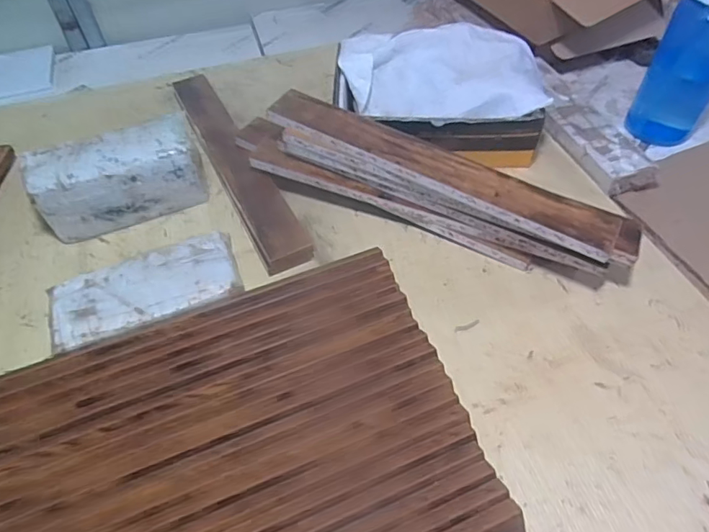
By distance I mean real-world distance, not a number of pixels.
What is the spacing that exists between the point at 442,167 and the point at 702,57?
18.58 inches

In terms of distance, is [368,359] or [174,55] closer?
[368,359]

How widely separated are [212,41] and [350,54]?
0.454 metres

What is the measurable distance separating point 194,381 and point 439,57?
604 mm

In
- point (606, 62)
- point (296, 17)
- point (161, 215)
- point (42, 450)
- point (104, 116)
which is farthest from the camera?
point (296, 17)

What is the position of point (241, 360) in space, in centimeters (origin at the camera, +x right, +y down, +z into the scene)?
(-11.7, 9.8, 52.7)

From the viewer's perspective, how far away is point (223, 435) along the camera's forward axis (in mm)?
477

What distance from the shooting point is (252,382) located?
1.670 ft

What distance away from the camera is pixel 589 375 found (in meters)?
0.566

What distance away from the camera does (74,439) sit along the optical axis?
0.479 metres

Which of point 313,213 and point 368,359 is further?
point 313,213

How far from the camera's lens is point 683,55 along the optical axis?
768 mm

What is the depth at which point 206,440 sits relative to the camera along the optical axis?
474 mm

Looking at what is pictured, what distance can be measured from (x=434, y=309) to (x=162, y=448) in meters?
0.338

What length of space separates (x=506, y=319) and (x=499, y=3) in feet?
2.150

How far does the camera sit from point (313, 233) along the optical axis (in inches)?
27.97

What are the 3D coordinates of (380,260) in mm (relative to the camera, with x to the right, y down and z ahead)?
(31, -6, 605)

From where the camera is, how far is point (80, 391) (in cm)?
51.0

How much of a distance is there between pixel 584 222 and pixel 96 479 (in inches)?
22.51

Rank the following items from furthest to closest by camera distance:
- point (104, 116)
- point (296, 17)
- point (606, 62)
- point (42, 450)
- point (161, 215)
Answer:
point (296, 17) → point (606, 62) → point (104, 116) → point (161, 215) → point (42, 450)

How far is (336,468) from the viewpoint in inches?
17.84

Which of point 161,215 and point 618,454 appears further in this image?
point 161,215

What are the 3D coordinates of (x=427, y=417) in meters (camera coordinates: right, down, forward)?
(0.069, 0.143, 0.479)
